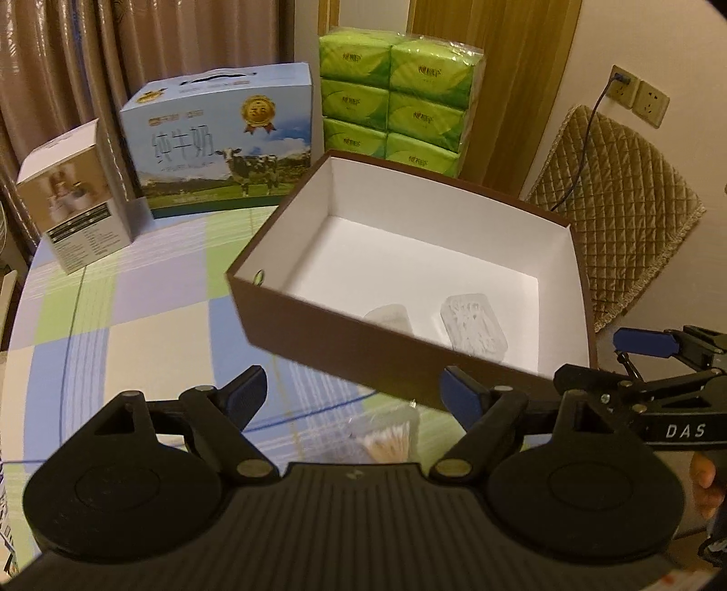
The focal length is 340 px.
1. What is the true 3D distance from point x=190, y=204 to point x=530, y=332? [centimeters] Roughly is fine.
~53 cm
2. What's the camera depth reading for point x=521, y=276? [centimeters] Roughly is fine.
~46 cm
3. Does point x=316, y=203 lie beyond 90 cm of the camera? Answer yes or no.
No
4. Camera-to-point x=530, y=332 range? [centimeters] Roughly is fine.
~40 cm
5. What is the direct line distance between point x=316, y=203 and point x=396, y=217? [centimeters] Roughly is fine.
~11 cm
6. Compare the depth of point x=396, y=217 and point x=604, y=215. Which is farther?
Point x=604, y=215
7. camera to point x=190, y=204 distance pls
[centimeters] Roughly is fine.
~48 cm
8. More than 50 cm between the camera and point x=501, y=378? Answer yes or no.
No
